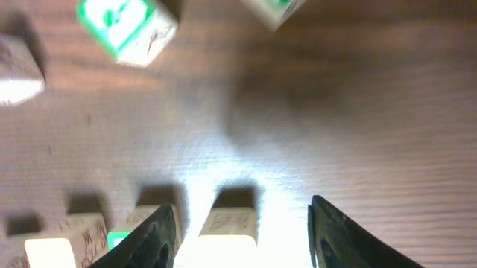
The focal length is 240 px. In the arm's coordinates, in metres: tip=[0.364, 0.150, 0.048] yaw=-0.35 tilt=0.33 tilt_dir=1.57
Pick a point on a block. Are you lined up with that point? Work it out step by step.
Block: pixel (22, 81)
Where the gripper would land: (247, 179)
Gap right in the picture ~ -0.130 m
Gap up in the picture ~ 0.059 m
Picture right, in the arm's axes = (cos(yaw), sin(yaw)) = (cos(-0.35), sin(-0.35)) = (0.939, -0.343)
Picture up, in the arm's axes = (-sin(yaw), cos(yaw)) = (0.343, 0.939)
Move = gap right * picture right + gap up * picture up = -0.130 * (0.939, -0.343) + 0.059 * (0.343, 0.939) = (-0.102, 0.100) m
New position = tip + move = (0.364, 0.150) + (-0.102, 0.100) = (0.262, 0.250) m
Distance to move = sqrt((-0.102)**2 + 0.100**2) = 0.143 m
Lined up (within 0.02 m)? 0.143 >= 0.02, so no
